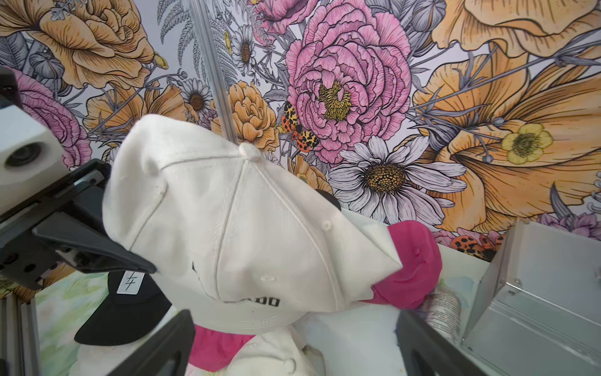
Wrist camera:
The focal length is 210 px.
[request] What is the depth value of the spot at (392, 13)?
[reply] 39.2 centimeters
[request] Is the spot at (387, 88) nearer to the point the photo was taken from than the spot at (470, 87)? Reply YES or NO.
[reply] NO
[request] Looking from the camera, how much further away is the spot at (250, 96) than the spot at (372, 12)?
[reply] 29.5 centimeters
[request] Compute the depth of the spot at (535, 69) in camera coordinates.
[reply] 32.3 centimeters
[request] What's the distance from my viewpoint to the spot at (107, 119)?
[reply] 56.5 centimeters
